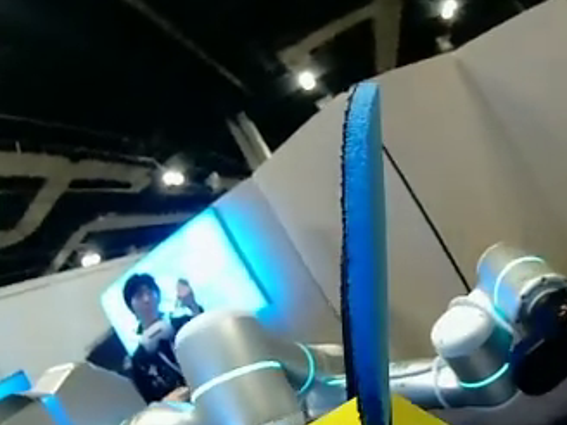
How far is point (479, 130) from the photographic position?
67.42 inches

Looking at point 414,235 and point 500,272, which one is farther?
point 414,235

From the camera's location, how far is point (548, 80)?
1.513m

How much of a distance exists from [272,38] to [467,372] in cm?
483.8

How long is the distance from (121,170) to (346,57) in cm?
375.8

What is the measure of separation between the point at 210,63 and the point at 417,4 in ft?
9.733

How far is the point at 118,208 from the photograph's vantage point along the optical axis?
18.181 feet

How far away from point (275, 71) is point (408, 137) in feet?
12.877

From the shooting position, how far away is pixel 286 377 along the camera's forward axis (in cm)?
41.9

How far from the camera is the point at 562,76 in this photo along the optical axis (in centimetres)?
146.2

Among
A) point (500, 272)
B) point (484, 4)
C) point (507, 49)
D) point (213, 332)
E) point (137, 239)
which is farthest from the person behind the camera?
point (137, 239)

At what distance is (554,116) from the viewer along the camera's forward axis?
5.039 feet

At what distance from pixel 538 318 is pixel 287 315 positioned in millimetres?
1843

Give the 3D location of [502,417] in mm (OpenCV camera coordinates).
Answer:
(470, 459, 609)

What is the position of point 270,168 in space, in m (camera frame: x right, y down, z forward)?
(-0.080, -0.253, 2.100)

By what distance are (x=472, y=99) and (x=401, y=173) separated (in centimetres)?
66.3

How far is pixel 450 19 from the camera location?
4.515m

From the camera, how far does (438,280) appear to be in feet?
5.279

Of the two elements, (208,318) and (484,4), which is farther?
(484,4)

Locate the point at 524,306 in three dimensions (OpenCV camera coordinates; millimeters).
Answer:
(281, 108, 350)

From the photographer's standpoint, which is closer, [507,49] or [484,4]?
[507,49]

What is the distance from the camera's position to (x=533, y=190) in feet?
5.463

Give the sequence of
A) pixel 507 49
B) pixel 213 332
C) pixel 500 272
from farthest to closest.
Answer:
1. pixel 507 49
2. pixel 500 272
3. pixel 213 332
